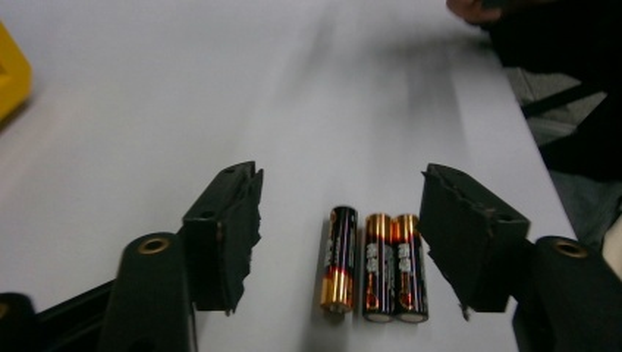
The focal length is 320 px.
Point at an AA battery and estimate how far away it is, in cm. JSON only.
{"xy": [379, 251], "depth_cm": 14.8}
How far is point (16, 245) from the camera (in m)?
0.144
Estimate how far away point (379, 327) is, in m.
0.139
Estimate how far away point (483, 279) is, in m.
0.074
